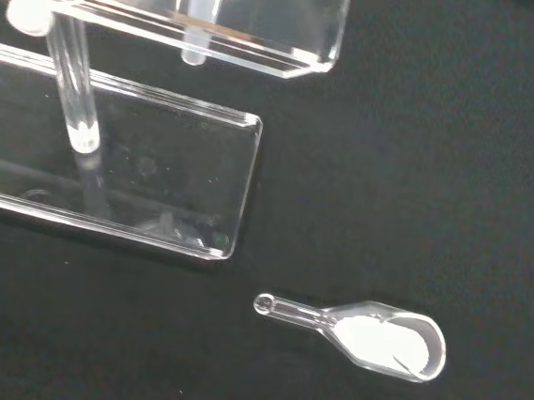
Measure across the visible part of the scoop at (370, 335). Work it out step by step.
Actual size: about 10.9 cm
Edges: (253, 301), (446, 357)
Size in pixels = sqrt((446 - 253)^2 + (357 - 301)^2) = 201 px
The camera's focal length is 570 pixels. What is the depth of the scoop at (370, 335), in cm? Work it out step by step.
Distance = focal length * actual size / size in pixels = 570 * 10.9 / 201 = 30.9 cm
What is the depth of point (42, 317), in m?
0.302
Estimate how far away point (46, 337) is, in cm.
29.8
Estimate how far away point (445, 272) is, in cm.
35.0
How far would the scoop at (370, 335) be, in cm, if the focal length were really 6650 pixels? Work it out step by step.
Distance = focal length * actual size / size in pixels = 6650 * 10.9 / 201 = 360.6 cm
